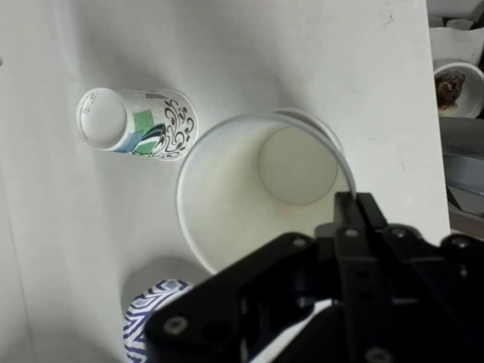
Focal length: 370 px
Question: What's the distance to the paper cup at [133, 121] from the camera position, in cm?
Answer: Estimated at 35.3 centimetres.

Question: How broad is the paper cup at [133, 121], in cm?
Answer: I'd say 6.5 centimetres.

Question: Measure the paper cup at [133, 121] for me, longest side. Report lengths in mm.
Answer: around 129 millimetres

